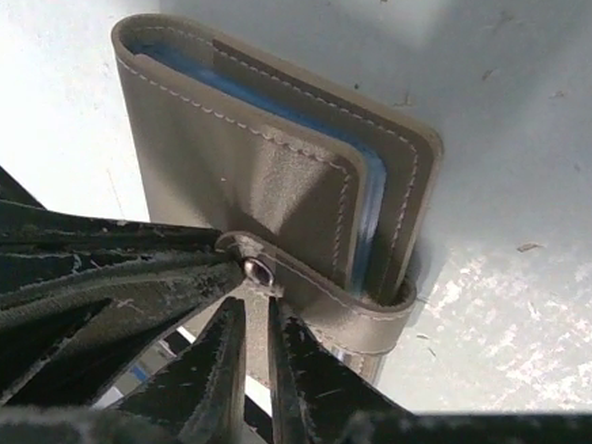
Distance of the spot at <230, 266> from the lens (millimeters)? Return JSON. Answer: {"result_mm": 142}
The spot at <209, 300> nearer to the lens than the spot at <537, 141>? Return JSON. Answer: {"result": false}
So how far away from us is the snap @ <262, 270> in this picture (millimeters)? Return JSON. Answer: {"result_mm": 141}
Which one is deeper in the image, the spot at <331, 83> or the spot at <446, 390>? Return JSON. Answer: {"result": "spot at <446, 390>"}
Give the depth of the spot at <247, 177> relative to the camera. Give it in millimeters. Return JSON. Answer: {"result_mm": 127}
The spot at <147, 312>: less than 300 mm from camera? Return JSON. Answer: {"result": true}
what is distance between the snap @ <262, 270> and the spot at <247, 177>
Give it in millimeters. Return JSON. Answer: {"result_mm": 26}
